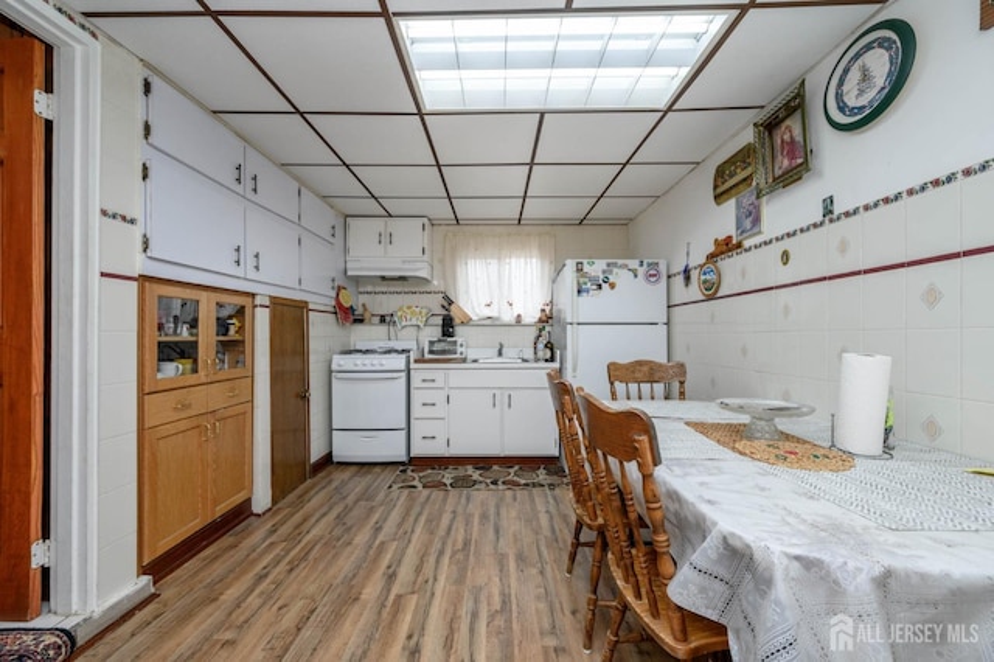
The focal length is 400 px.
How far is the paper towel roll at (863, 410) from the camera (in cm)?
119.6
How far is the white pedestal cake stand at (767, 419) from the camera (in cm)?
140.4
